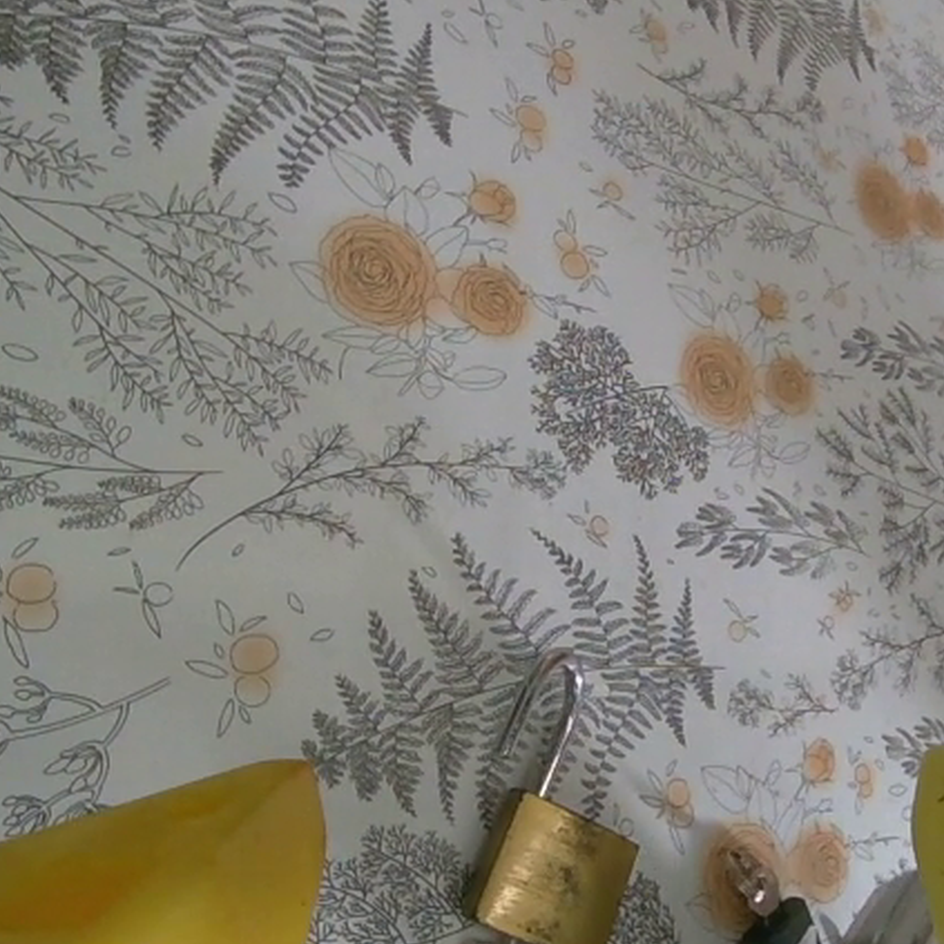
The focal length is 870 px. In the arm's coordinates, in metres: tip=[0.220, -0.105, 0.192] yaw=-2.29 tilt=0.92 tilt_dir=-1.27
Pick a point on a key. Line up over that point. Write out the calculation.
Key: at (757, 907)
Going straight down, the gripper lands at: (250, 767)
Offset right in the picture ≈ 0.181 m
Offset up in the picture ≈ -0.054 m
Picture right, in the arm's axes = (cos(yaw), sin(yaw)) = (cos(-2.29), sin(-2.29)) = (-0.659, -0.752)
Picture up, in the arm's axes = (-sin(yaw), cos(yaw)) = (0.752, -0.659)
Move = offset right · picture right + offset up · picture up = 0.181 · (-0.659, -0.752) + (-0.054) · (0.752, -0.659) = (-0.160, -0.101) m
Goal = tip + move = (0.220, -0.105) + (-0.160, -0.101) = (0.060, -0.206) m
Distance to move = √((-0.160)² + (-0.101)²) = 0.189 m
Lined up before moving (within 0.02 m)? 0.189 ≥ 0.02, so no
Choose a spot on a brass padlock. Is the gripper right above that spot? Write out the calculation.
Brass padlock: at (552, 880)
Going straight down, the gripper lands at: (250, 767)
Offset right in the picture ≈ 0.087 m
Offset up in the picture ≈ -0.034 m
Picture right, in the arm's axes = (cos(yaw), sin(yaw)) = (cos(-2.29), sin(-2.29)) = (-0.659, -0.752)
Picture up, in the arm's axes = (-sin(yaw), cos(yaw)) = (0.752, -0.659)
Move = offset right · picture right + offset up · picture up = 0.087 · (-0.659, -0.752) + (-0.034) · (0.752, -0.659) = (-0.083, -0.043) m
Goal = tip + move = (0.220, -0.105) + (-0.083, -0.043) = (0.137, -0.148) m
Distance to move = √((-0.083)² + (-0.043)²) = 0.093 m
Lined up (within 0.02 m)? 0.093 ≥ 0.02, so no
